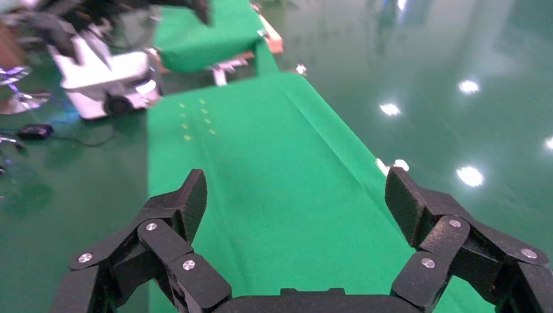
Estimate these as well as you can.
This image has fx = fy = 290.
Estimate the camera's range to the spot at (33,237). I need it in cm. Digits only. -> 132.1
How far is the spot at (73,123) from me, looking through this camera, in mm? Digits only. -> 1955
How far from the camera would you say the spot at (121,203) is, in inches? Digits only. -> 55.8
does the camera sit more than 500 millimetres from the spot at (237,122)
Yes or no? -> Yes.
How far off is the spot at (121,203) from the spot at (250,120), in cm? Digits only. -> 92.9
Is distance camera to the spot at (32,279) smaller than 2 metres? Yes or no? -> Yes.
